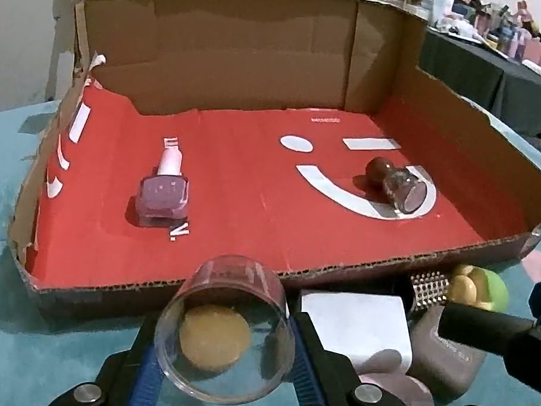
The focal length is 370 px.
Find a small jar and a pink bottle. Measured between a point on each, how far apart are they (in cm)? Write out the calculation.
Small jar: at (399, 186), depth ≈ 25.9 cm
Pink bottle: at (163, 189), depth ≈ 24.6 cm
Offset in the image plane ≈ 17.5 cm
Depth offset = 25.9 - 24.6 = 1.3 cm
Total distance = √(offset in the image plane² + depth offset²) = √(17.5² + 1.3²) = 17.5 cm
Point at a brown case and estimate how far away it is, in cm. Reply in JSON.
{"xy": [446, 365], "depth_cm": 15.7}
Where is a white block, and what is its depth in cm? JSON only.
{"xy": [354, 332], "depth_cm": 16.7}
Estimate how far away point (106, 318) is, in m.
0.19
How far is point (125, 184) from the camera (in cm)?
27.3
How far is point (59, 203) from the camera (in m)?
0.22
